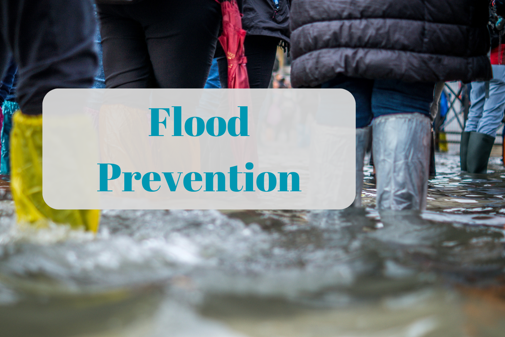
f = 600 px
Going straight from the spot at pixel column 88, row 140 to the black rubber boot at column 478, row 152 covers 9.8ft.
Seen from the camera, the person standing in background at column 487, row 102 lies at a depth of 12.8ft.
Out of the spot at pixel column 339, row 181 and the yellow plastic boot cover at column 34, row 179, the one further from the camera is the spot at pixel column 339, row 181.
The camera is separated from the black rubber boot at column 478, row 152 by 12.5ft.
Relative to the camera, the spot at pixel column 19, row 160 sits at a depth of 5.3ft.
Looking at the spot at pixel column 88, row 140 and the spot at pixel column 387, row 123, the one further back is the spot at pixel column 387, row 123.
